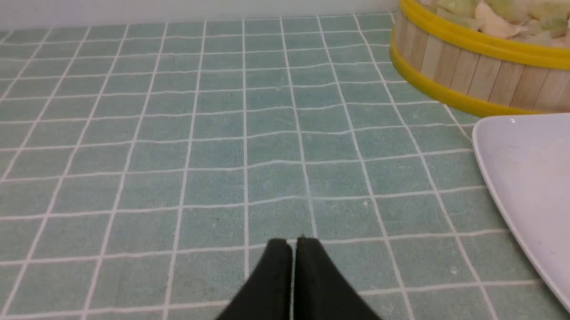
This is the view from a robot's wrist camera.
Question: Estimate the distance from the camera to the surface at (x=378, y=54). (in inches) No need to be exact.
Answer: 19 in

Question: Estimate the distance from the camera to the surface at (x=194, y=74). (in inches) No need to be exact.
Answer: 18 in

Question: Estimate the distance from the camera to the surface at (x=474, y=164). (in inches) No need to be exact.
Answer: 14 in

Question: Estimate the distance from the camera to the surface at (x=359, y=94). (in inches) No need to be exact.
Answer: 17 in

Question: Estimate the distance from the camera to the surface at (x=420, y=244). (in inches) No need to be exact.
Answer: 11 in

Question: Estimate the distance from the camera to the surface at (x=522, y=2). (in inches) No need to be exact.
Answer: 19 in

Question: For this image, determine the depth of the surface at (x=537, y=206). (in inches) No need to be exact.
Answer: 12 in

